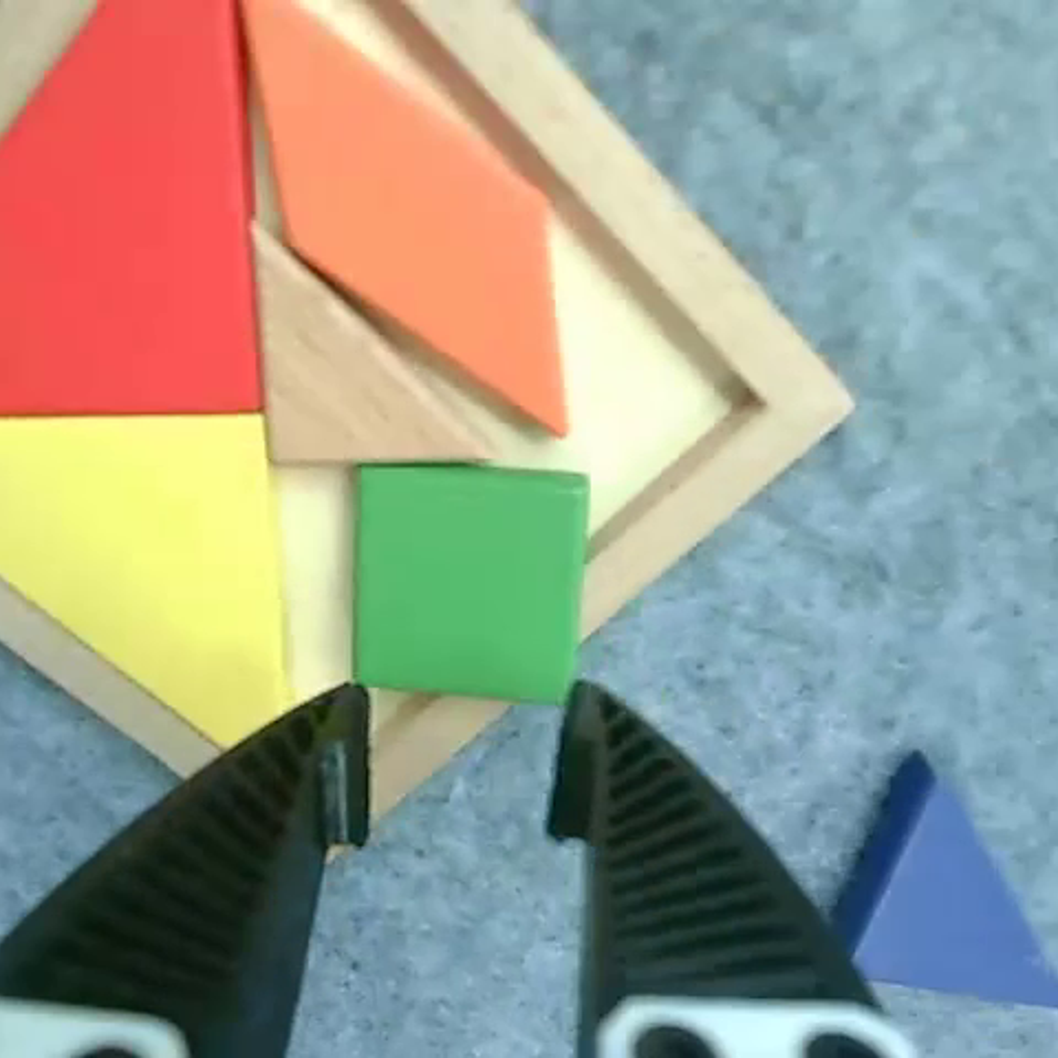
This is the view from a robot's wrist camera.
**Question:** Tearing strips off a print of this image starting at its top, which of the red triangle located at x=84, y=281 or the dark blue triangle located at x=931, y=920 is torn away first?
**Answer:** the red triangle

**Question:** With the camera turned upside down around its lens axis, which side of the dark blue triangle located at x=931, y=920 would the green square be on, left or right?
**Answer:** right

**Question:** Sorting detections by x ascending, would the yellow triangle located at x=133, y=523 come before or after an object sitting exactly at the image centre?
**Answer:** before

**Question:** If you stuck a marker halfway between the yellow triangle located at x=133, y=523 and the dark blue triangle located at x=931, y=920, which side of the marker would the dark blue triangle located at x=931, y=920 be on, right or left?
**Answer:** right

